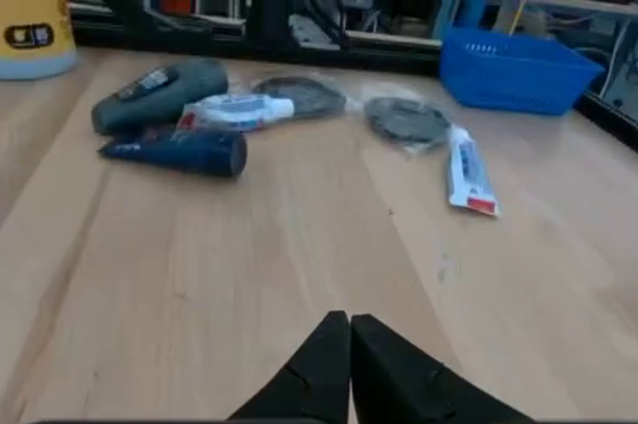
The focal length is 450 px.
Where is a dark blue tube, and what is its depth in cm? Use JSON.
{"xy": [179, 150], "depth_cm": 30.7}
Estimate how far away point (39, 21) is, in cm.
38.6
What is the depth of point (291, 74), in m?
0.505
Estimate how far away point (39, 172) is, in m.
0.295
